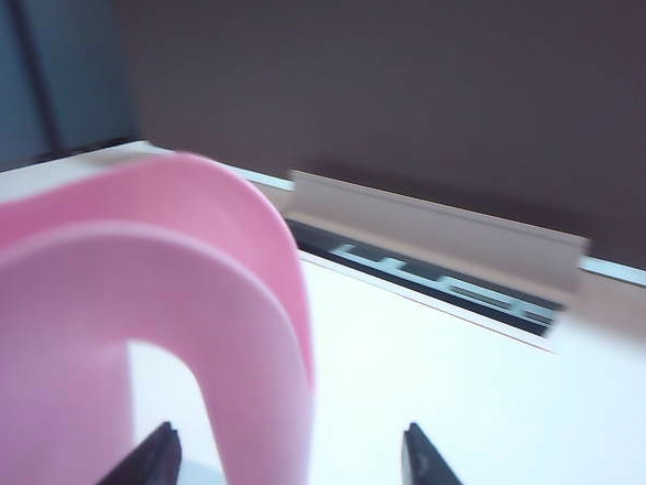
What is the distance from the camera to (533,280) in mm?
515

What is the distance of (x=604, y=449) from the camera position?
0.314 metres

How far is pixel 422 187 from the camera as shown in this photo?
59.4 centimetres

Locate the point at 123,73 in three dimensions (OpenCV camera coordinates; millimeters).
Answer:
(-342, -291, 879)

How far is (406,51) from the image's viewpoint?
53.6 centimetres

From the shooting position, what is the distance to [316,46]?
60.9cm

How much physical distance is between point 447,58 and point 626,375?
1.103 ft

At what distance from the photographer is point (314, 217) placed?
0.677 meters

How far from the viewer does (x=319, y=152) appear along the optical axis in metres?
0.674

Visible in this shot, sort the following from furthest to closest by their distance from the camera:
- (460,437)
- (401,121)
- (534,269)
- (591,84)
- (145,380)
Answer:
(401,121) → (534,269) → (591,84) → (145,380) → (460,437)

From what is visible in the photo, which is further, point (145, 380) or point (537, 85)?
point (537, 85)

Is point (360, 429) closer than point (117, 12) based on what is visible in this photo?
Yes

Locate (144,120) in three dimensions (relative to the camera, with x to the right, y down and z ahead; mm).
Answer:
(-314, -215, 899)

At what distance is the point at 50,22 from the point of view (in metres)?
0.949

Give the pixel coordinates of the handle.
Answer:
(239, 314)

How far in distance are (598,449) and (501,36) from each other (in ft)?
1.185

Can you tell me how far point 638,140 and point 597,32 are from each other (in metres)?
0.100

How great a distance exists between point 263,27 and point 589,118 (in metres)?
0.406
